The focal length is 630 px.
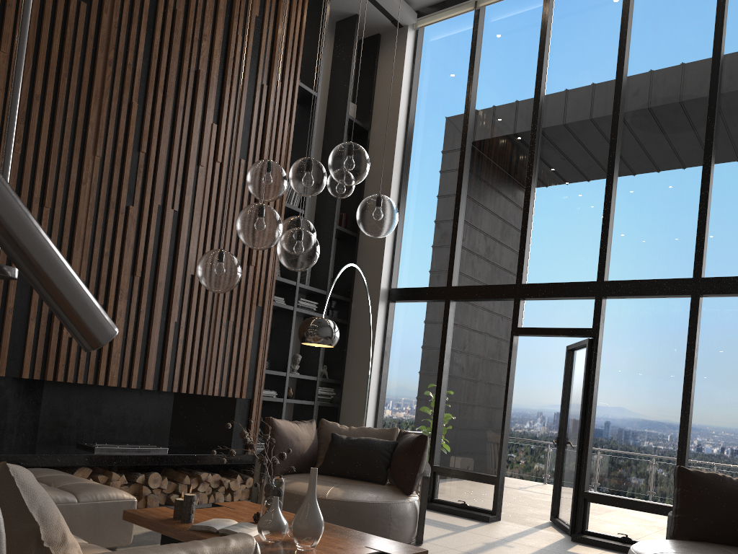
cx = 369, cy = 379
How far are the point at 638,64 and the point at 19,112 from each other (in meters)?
5.59

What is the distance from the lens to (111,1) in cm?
504

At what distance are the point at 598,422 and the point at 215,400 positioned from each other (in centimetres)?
379

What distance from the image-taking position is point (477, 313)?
23.2ft

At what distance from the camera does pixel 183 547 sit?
72.9 inches

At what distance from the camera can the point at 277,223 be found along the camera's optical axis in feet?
10.6

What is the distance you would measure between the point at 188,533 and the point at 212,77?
4.48m

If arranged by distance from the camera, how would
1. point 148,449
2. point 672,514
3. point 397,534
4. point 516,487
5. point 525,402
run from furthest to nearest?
point 525,402 > point 516,487 > point 148,449 > point 397,534 > point 672,514

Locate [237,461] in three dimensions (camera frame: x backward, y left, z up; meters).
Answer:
(-6.15, 1.28, -0.79)

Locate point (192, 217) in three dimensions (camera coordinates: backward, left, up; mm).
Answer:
(-5776, 1620, 1485)

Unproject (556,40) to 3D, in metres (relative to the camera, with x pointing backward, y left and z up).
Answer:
(-6.81, -2.02, 3.66)

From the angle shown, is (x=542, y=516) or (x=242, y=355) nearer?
(x=242, y=355)

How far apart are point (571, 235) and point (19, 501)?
5.95 m

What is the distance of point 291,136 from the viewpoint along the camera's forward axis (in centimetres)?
665

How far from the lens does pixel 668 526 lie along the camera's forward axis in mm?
4444

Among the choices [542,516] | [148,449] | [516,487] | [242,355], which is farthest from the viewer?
[516,487]

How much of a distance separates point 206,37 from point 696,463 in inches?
230

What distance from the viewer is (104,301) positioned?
203 inches

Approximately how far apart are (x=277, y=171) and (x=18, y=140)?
2276 mm

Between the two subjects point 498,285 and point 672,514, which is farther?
point 498,285

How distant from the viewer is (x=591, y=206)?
21.0 ft

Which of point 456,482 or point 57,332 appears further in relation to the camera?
point 456,482

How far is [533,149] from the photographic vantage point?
22.1 feet
